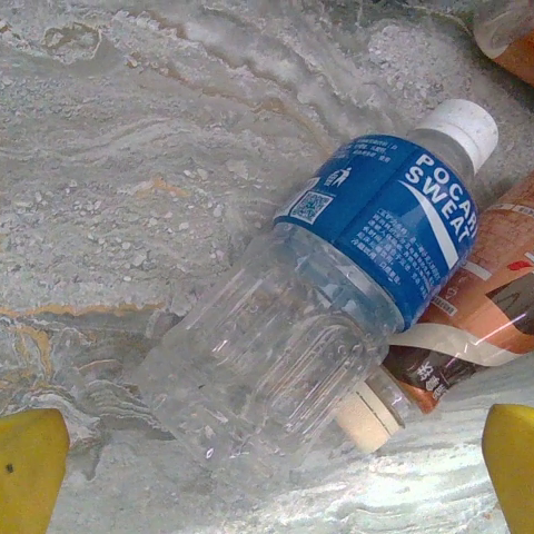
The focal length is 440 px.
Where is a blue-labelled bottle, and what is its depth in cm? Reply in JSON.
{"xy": [350, 290], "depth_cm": 13.7}
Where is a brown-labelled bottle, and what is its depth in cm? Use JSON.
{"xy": [528, 279], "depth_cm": 15.7}
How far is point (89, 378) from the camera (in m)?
0.170
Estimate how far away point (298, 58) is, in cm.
20.0
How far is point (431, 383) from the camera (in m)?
0.164
